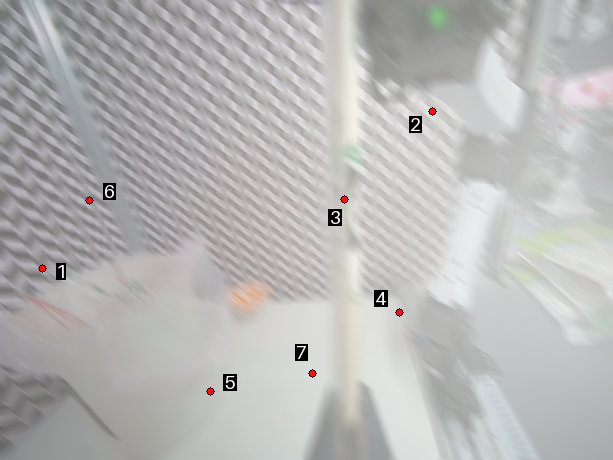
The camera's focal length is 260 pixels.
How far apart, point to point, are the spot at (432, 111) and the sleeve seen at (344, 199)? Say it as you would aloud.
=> sixty-two centimetres
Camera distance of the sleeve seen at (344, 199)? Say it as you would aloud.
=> six centimetres
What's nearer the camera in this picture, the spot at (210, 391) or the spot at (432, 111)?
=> the spot at (210, 391)
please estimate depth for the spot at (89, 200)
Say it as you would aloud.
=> sixty-six centimetres
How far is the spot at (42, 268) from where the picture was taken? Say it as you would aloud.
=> fifty-seven centimetres
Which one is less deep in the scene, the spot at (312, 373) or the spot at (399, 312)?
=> the spot at (312, 373)
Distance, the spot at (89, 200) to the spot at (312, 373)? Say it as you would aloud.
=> sixty-three centimetres
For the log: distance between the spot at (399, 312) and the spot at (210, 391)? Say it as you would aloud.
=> forty-three centimetres
